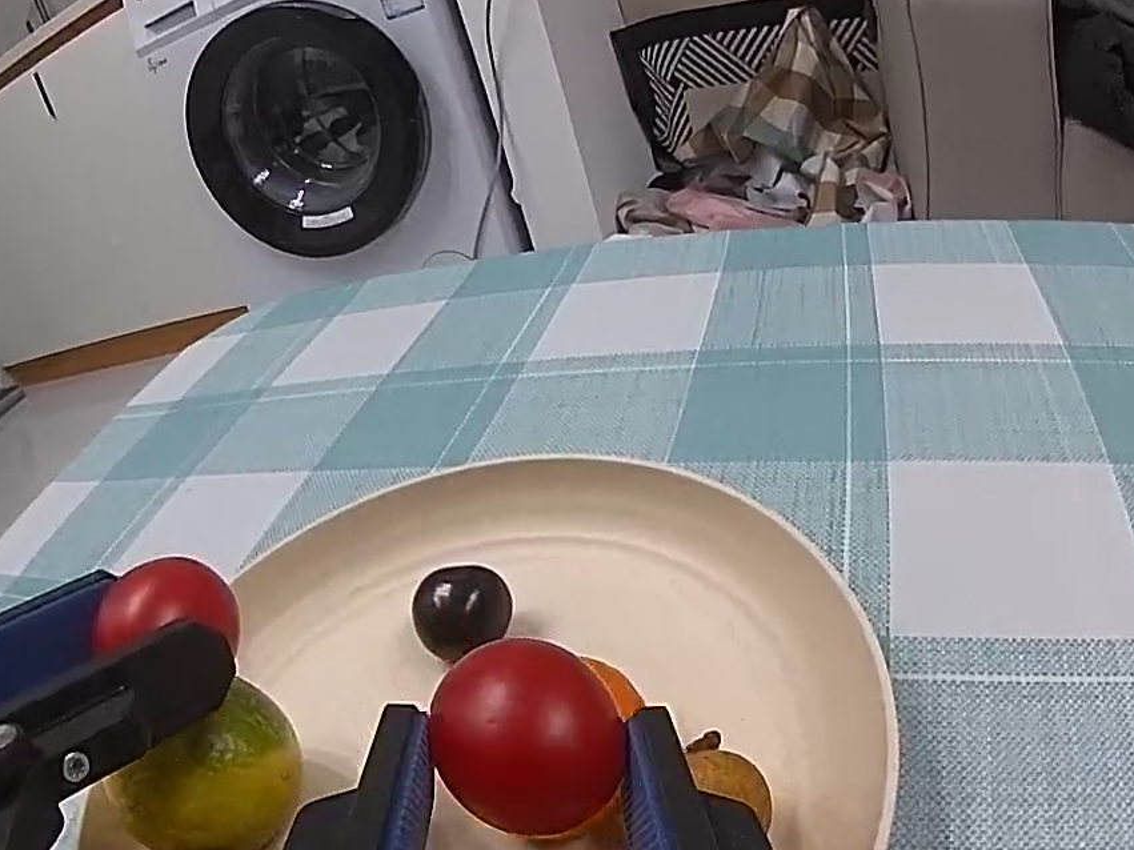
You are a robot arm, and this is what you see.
Input: If you subtract the horizontal image position of the round red tomato seen at column 525, row 734 from that of the brown-green round fruit seen at column 215, row 789, measured from the left edge, is the result positive?
Output: no
Input: For an observer opposite the camera and looking at it, does the round red tomato seen at column 525, row 734 appear to the left of the brown-green round fruit seen at column 215, row 789?
Output: yes
